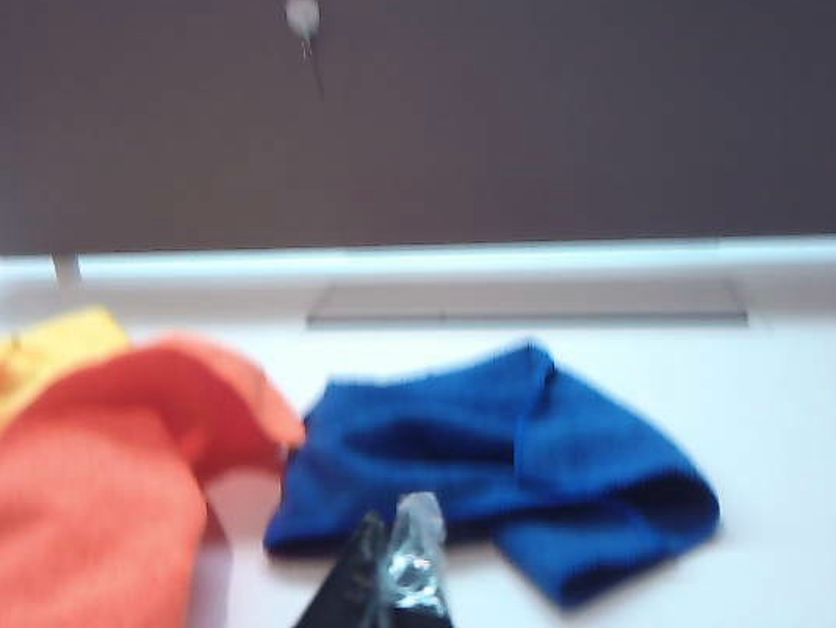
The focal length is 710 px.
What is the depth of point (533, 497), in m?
0.360
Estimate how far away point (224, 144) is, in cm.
70.3
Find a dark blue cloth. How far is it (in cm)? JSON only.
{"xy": [537, 464], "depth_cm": 37.4}
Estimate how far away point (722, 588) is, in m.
0.326
